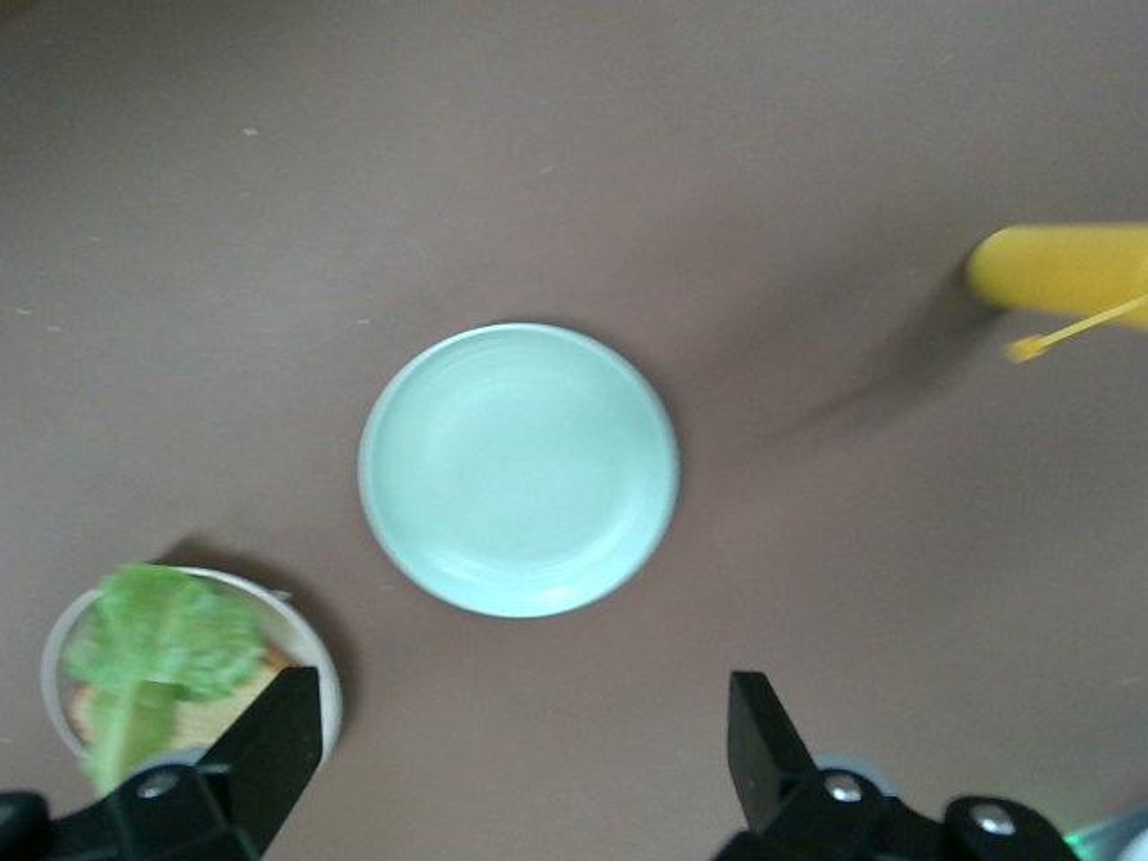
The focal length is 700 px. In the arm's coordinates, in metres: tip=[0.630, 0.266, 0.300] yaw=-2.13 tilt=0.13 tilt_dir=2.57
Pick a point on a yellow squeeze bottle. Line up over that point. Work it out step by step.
Yellow squeeze bottle: pixel (1066, 271)
Where the gripper would land: (557, 412)
Gap right in the picture ~ 0.269 m
Gap up in the picture ~ 0.089 m
Picture right, in the arm's axes = (cos(yaw), sin(yaw)) = (cos(-2.13), sin(-2.13)) = (-0.531, -0.848)
Picture up, in the arm's axes = (-sin(yaw), cos(yaw)) = (0.848, -0.531)
Move = gap right * picture right + gap up * picture up = 0.269 * (-0.531, -0.848) + 0.089 * (0.848, -0.531) = (-0.067, -0.275) m
Goal = tip + move = (0.630, 0.266) + (-0.067, -0.275) = (0.563, -0.009) m
Distance to move = sqrt((-0.067)**2 + (-0.275)**2) = 0.283 m
Lined up before moving (within 0.02 m)? 0.283 >= 0.02, so no
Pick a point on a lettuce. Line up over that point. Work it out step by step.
Lettuce: pixel (153, 655)
Where the gripper would land: (557, 412)
Gap right in the picture ~ -0.272 m
Gap up in the picture ~ -0.156 m
Picture right, in the arm's axes = (cos(yaw), sin(yaw)) = (cos(-2.13), sin(-2.13)) = (-0.531, -0.848)
Picture up, in the arm's axes = (-sin(yaw), cos(yaw)) = (0.848, -0.531)
Move = gap right * picture right + gap up * picture up = -0.272 * (-0.531, -0.848) + (-0.156) * (0.848, -0.531) = (0.012, 0.313) m
Goal = tip + move = (0.630, 0.266) + (0.012, 0.313) = (0.642, 0.579) m
Distance to move = sqrt(0.012**2 + 0.313**2) = 0.313 m
Lined up before moving (within 0.02 m)? 0.313 >= 0.02, so no
